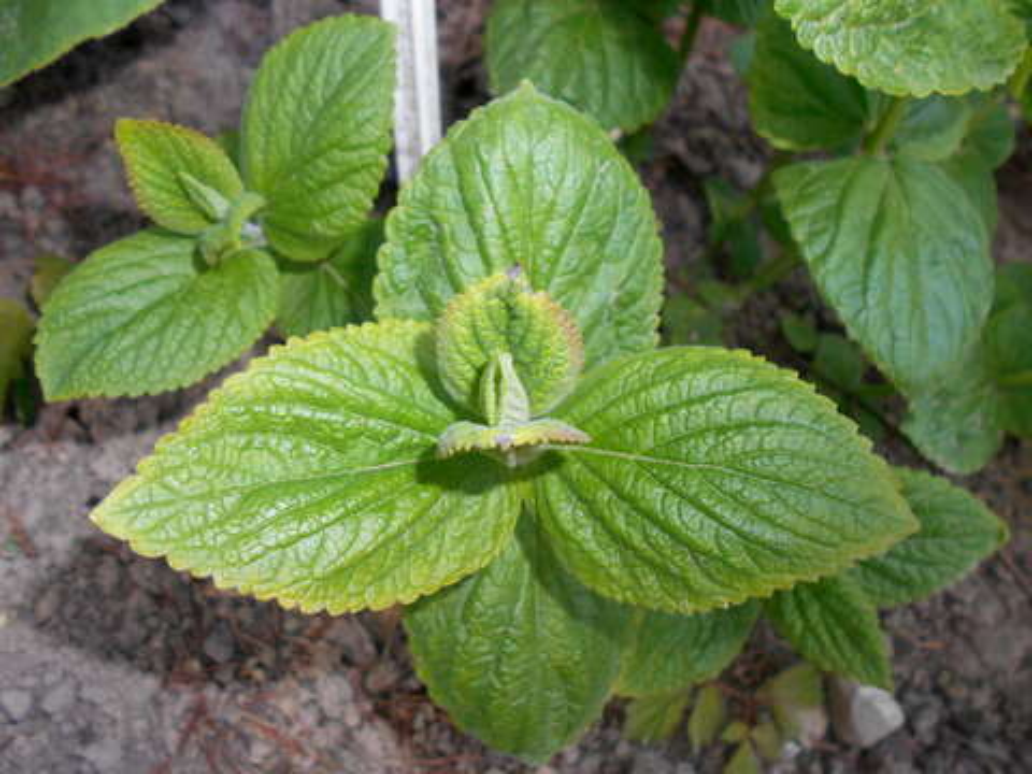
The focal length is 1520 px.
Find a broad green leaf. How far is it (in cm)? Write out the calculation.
Location: (321, 480)
Edges: (93, 514), (502, 467)
Size in pixels = sqrt((502 - 93)^2 + (514 - 467)^2) = 412 px
Actual size: about 7.5 cm
Distance from the camera = focal length * actual size / size in pixels = 1520 * 7.5 / 412 = 27.7 cm
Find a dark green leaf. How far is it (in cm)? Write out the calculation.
Location: (712, 484)
Edges: (545, 471), (897, 493)
Size in pixels = sqrt((897 - 545)^2 + (493 - 471)^2) = 353 px
Actual size: about 6.4 cm
Distance from the camera = focal length * actual size / size in pixels = 1520 * 6.4 / 353 = 27.6 cm
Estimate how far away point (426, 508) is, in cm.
28.6
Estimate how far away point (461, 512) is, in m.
0.290
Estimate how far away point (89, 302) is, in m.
0.346
